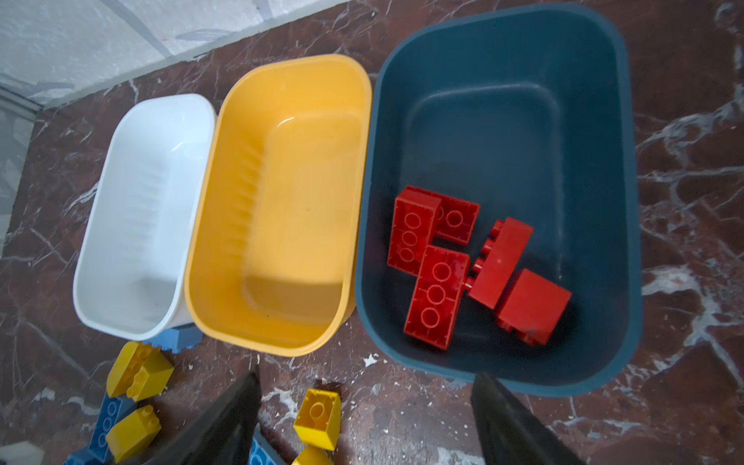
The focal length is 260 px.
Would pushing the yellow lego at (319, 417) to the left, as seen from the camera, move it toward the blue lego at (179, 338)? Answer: yes
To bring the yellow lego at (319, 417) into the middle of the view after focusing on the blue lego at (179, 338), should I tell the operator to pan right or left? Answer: right
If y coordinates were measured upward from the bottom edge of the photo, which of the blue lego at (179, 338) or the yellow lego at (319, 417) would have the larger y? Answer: the blue lego
